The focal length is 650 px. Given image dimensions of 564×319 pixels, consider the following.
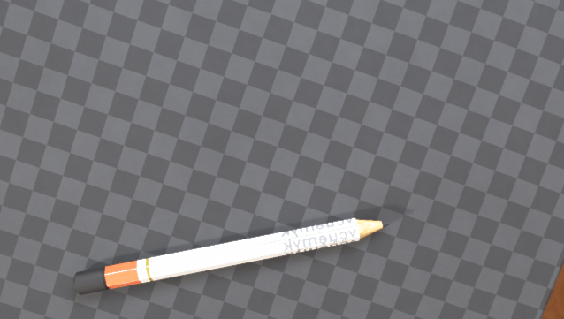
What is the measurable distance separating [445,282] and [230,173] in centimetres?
10.1

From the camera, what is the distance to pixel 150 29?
0.258 m

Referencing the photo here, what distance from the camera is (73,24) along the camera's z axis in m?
0.256

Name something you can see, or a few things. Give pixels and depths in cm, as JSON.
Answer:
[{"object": "pencil", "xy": [224, 254], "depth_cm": 25.9}]

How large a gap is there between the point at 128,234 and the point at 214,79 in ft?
0.239

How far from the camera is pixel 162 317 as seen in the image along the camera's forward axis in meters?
0.269

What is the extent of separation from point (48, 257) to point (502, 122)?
19.4 cm

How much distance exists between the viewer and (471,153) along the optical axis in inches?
10.56

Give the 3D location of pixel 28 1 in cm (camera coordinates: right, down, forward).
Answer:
(-9.9, -6.2, 25.5)

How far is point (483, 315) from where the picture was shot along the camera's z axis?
275 millimetres

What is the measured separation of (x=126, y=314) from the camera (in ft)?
0.880

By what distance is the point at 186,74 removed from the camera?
0.260 metres

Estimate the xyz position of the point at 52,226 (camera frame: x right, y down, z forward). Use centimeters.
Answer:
(-9.4, 2.7, 26.3)

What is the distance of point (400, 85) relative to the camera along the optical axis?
0.867 ft
